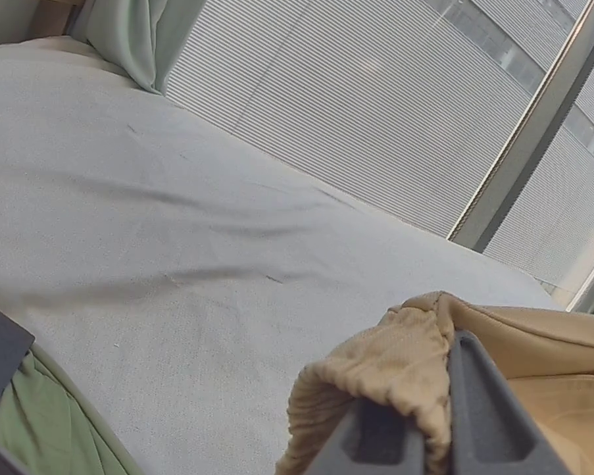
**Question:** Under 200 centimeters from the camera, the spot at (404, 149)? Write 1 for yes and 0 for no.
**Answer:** 1

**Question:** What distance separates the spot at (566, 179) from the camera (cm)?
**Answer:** 122.7 centimeters or so.

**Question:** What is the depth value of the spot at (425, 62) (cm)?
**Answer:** Estimated at 105.6 centimeters.

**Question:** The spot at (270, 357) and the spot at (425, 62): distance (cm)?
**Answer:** It comes to 111.5 centimeters.

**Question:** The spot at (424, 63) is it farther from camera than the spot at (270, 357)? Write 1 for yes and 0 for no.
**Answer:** 1

